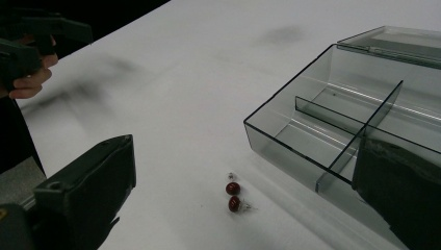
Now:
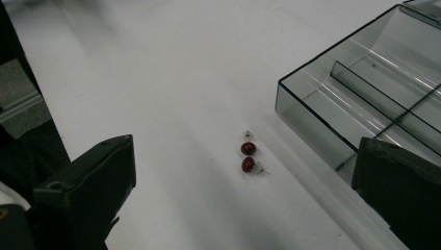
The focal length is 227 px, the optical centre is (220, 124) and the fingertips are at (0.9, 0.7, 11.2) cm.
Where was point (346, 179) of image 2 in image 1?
[330, 200]
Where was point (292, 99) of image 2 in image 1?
[262, 136]
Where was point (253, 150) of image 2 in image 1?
[238, 189]
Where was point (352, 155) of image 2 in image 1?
[323, 174]
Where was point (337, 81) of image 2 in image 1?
[305, 114]
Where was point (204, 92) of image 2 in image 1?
[188, 145]
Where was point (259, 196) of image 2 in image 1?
[249, 233]
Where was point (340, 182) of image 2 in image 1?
[326, 204]
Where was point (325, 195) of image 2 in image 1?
[314, 220]
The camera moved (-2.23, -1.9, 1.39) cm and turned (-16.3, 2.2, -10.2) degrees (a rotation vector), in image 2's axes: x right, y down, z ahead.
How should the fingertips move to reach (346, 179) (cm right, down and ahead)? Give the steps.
Same point in image 1: (330, 200)
Lens distortion: small
Without the rotation = (330, 200) rotated by (16.3, -2.2, 10.2) degrees = (305, 148)
Shift in x = 305 − 346 = -41 px
Pixels from centre = 305 − 220 = 85 px
Depth = (focal length × move right − pixels from centre × move ahead) ÷ shift = (227 × (-2.23) − 85 × 1.39) ÷ (-41) = (-506.21 − 118.15) ÷ (-41) = -624.36 ÷ (-41) = 15.2 cm
Right of the camera ≈ 8.6 cm
Down from the camera ≈ 3.7 cm
From the fingertips = (right, down, depth) − fingertips = (8.6, 3.7, 15.2) − (0.9, 0.7, 11.2) = (7.7, 3.0, 4.0) cm
Would closing now pinch that exact spot? no
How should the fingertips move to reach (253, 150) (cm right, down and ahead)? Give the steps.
Same point in image 1: (238, 189)
Lens distortion: small
Without the rotation = (238, 189) rotated by (16.3, -2.2, 10.2) degrees = (223, 124)
Shift in x = 223 − 253 = -30 px
Pixels from centre = 223 − 220 = 3 px
Depth = (focal length × move right − pixels from centre × move ahead) ÷ shift = (227 × (-2.23) − 3 × 1.39) ÷ (-30) = (-506.21 − 4.17) ÷ (-30) = -510.38 ÷ (-30) = 17.0 cm
Right of the camera = (x − centre x) × depth ÷ focal length = (253 − 220) × 17.0 ÷ 227 = 2.5 cm
Down from the camera = (y − centre y) × depth ÷ focal length = (150 − 124) × 17.0 ÷ 227 = 1.9 cm
From the fingertips = (right, down, depth) − fingertips = (2.5, 1.9, 17.0) − (0.9, 0.7, 11.2) = (1.6, 1.2, 5.8) cm
Would closing now pinch that exact spot? no
